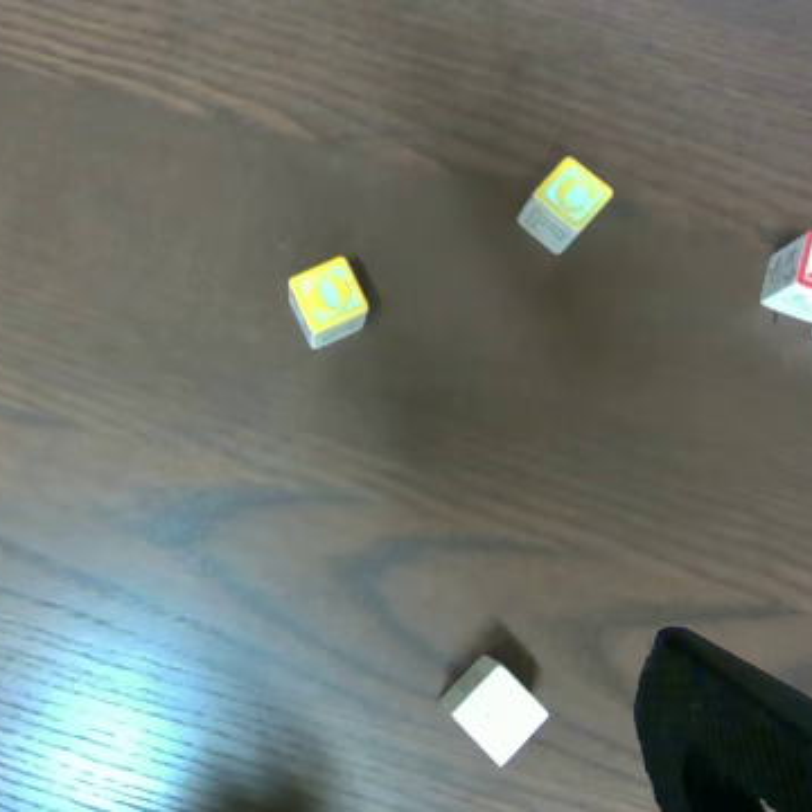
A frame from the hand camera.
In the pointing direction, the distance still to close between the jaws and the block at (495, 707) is 0.15 m.
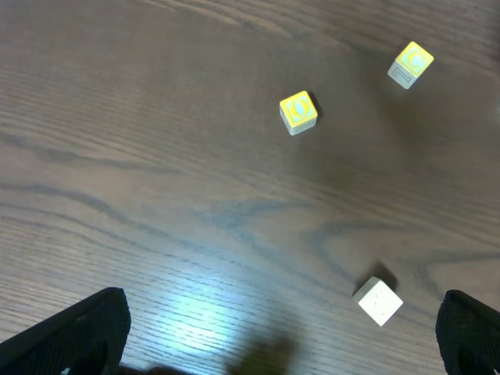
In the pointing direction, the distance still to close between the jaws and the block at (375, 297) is 0.16 m.
